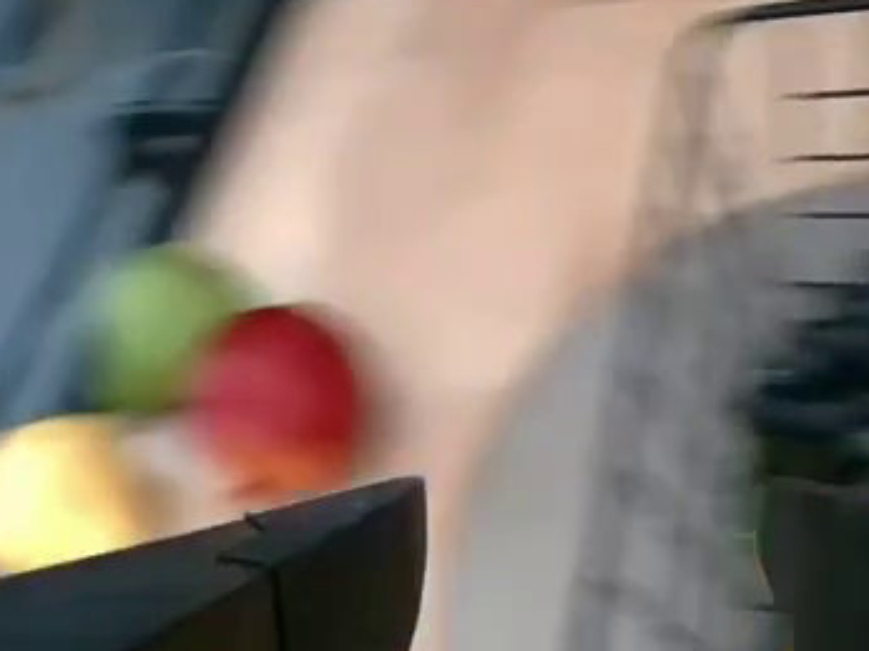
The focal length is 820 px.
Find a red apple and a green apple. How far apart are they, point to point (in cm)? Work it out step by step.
Red apple: pixel (275, 403), depth ≈ 35.4 cm
Green apple: pixel (169, 295), depth ≈ 41.3 cm
Gap in the image plane ≈ 9.0 cm
Depth gap = 41.3 − 35.4 = 5.9 cm
Straight-line distance = √(gap in the image plane² + depth gap²) = √(9.0² + 5.9²) = 10.8 cm
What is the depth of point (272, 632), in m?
0.062
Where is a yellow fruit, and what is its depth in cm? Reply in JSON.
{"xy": [51, 506], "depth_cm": 36.9}
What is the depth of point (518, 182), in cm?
51.7
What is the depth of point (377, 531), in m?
0.089
